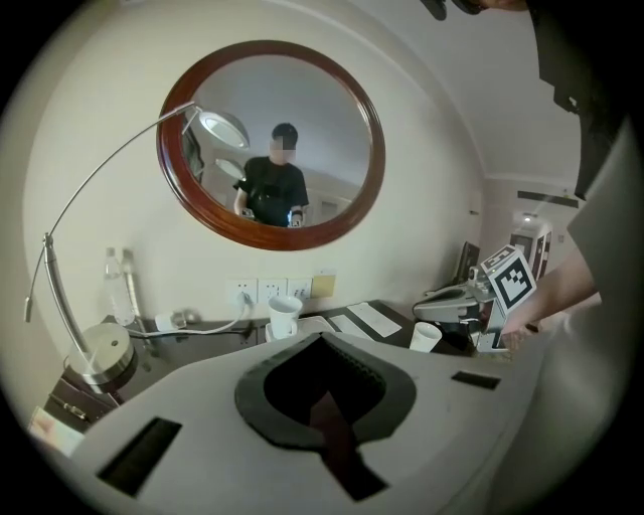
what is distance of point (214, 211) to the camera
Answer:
339 millimetres
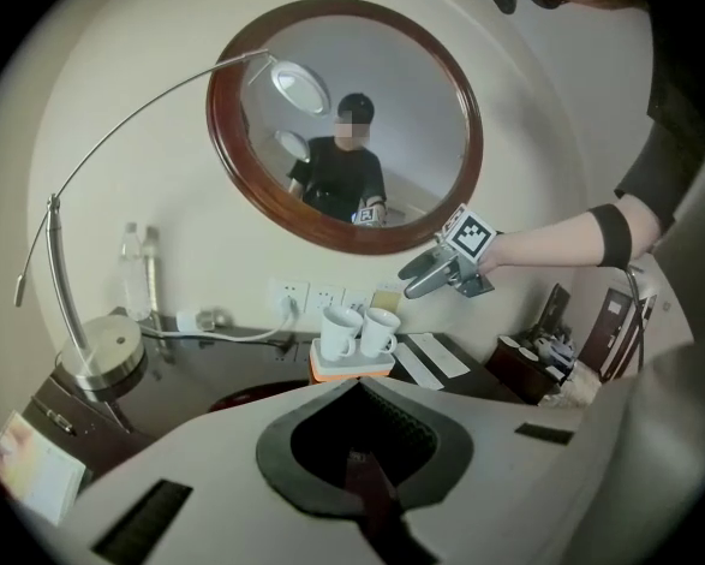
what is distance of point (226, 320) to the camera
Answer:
412 millimetres
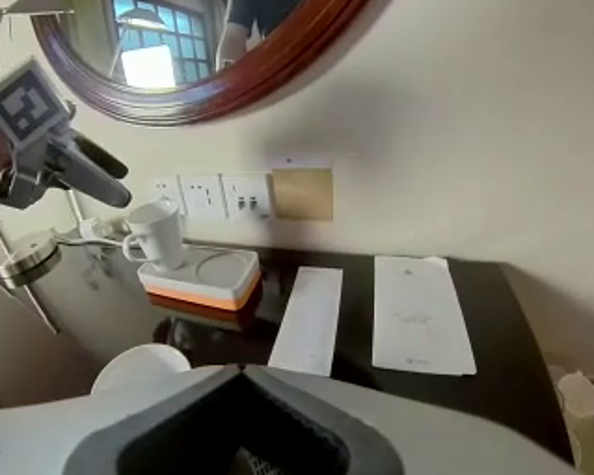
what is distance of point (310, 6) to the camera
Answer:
308 millimetres
